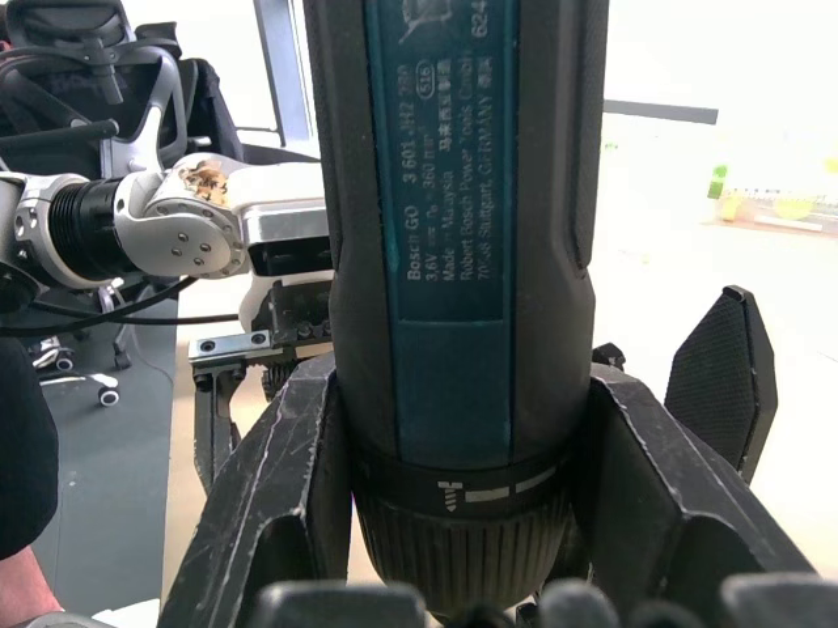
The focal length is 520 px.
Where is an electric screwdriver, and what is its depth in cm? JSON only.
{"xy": [461, 105], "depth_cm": 5.6}
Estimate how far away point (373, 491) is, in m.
0.076
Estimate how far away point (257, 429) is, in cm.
6.7
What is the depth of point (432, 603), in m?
0.081
